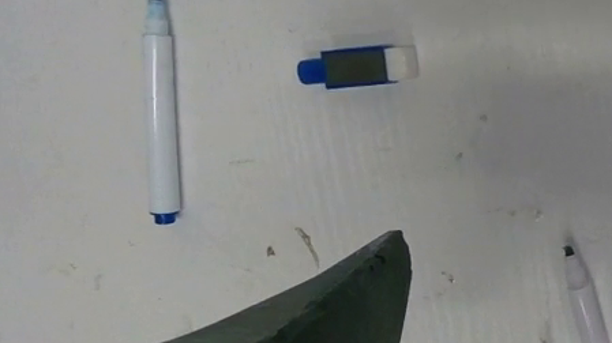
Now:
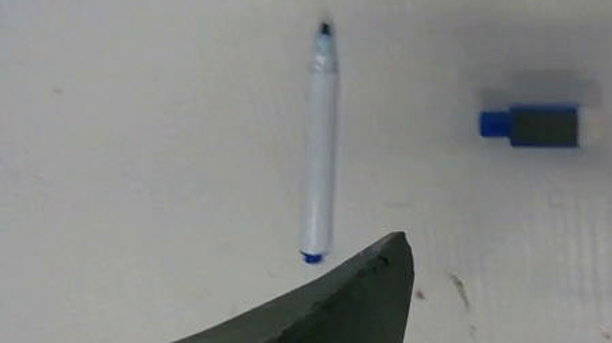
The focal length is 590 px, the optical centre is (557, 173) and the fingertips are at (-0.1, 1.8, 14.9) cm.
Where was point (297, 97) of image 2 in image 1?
[138, 62]
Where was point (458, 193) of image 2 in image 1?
[293, 144]
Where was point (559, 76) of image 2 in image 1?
[371, 22]
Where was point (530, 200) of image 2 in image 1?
[357, 144]
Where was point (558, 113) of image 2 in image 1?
[365, 53]
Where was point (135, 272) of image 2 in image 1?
[2, 250]
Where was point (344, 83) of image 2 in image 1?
[180, 46]
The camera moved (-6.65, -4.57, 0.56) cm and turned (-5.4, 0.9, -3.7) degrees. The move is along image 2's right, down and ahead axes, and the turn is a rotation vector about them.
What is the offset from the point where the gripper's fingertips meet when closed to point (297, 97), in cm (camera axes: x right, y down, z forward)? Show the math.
Match in image 1: (138, 62)
Lens distortion: small
Corrected for the turn = (138, 62) rotated by (5.4, -0.9, 3.7) degrees = (123, -27)
Parallax in x = 123 − 297 = -174 px
Pixels from centre = 123 − 557 = -434 px
Depth = (focal length × move right − pixels from centre × move ahead) ÷ parallax = (590 × (-6.65) − (-434) × 0.56) ÷ (-174) = (-3923.5 − (-243.04)) ÷ (-174) = -3680.46 ÷ (-174) = 21.2 cm
Right of the camera = (x − centre x) × depth ÷ focal length = (297 − 557) × 21.2 ÷ 590 = -9.3 cm
Down from the camera = (y − centre y) × depth ÷ focal length = (97 − 173) × 21.2 ÷ 590 = -2.7 cm
From the fingertips = (right, down, depth) − fingertips = (-9.3, -2.7, 21.2) − (-0.1, 1.8, 14.9) = (-9.2, -4.5, 6.3) cm
Between the fingers? no
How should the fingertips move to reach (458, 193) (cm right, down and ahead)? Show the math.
Match in image 1: (293, 144)
Lens distortion: small
Corrected for the turn = (293, 144) rotated by (5.4, -0.9, 3.7) degrees = (283, 70)
Parallax in x = 283 − 458 = -175 px
Pixels from centre = 283 − 557 = -274 px
Depth = (focal length × move right − pixels from centre × move ahead) ÷ parallax = (590 × (-6.65) − (-274) × 0.56) ÷ (-175) = (-3923.5 − (-153.44)) ÷ (-175) = -3770.06 ÷ (-175) = 21.5 cm
Right of the camera = (x − centre x) × depth ÷ focal length = (458 − 557) × 21.5 ÷ 590 = -3.6 cm
Down from the camera = (y − centre y) × depth ÷ focal length = (193 − 173) × 21.5 ÷ 590 = 0.7 cm
From the fingertips = (right, down, depth) − fingertips = (-3.6, 0.7, 21.5) − (-0.1, 1.8, 14.9) = (-3.5, -1.1, 6.6) cm
Between the fingers? no
